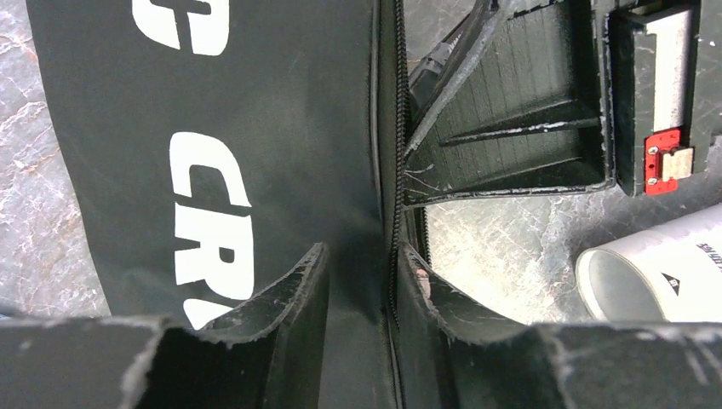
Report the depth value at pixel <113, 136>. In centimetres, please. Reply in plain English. Pixel <113, 136> has a depth from the camera of 20.4 centimetres.
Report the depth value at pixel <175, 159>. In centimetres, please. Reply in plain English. Pixel <175, 159> has a depth from the camera of 19.3 centimetres.
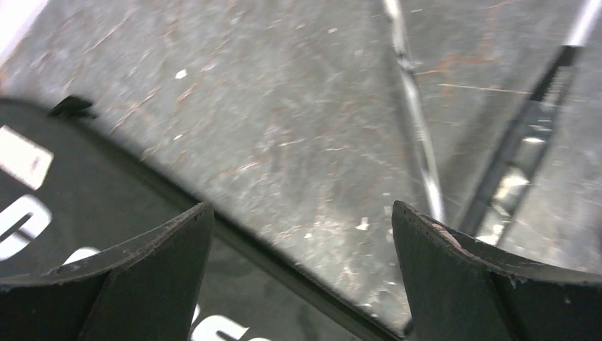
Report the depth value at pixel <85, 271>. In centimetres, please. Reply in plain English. Pixel <85, 271> has a depth from the camera of 7.0 centimetres.
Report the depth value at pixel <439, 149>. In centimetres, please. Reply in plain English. Pixel <439, 149> has a depth from the camera of 23.0 centimetres.
